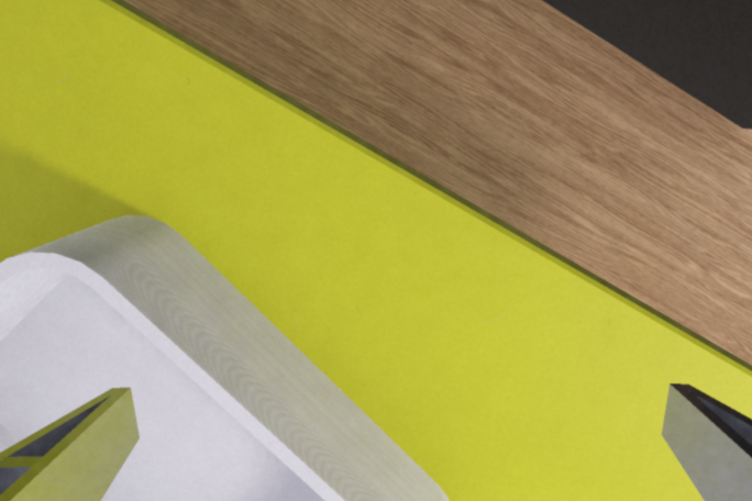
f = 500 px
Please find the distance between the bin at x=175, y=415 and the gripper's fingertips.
0.167m.
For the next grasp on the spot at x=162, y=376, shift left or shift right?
Left.
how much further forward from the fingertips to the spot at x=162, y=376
0.108m.
